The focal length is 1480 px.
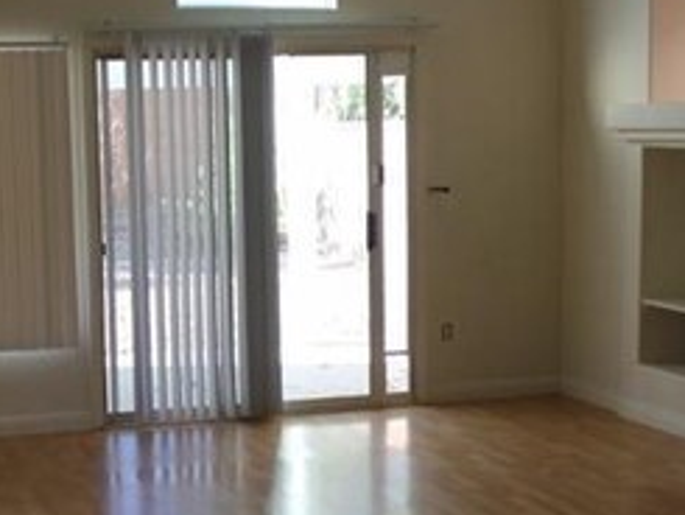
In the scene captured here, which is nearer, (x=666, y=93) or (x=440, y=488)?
(x=440, y=488)

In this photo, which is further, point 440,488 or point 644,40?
point 644,40

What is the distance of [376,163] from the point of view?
7898 millimetres

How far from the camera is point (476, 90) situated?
808 centimetres

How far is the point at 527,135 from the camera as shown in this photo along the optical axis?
8201mm

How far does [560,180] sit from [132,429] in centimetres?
275

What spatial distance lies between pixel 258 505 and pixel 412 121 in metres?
2.83

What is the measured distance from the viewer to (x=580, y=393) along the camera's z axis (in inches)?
320

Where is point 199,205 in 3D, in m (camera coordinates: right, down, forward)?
(-0.72, -0.26, 7.43)

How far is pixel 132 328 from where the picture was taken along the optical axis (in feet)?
24.2

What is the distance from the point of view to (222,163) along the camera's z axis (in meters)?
7.46

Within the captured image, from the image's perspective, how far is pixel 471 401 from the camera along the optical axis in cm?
811

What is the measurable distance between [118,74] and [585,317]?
2.81 m

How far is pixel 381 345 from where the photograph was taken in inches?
314

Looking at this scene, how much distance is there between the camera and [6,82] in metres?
7.09

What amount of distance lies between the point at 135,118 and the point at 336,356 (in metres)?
1.77

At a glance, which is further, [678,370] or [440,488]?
[678,370]

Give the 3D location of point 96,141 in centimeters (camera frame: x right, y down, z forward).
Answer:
(-122, -58, 729)

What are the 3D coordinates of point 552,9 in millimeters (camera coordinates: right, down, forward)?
(1123, -1331, 8205)

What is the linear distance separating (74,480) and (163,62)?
87.1 inches

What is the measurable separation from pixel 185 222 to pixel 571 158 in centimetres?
218
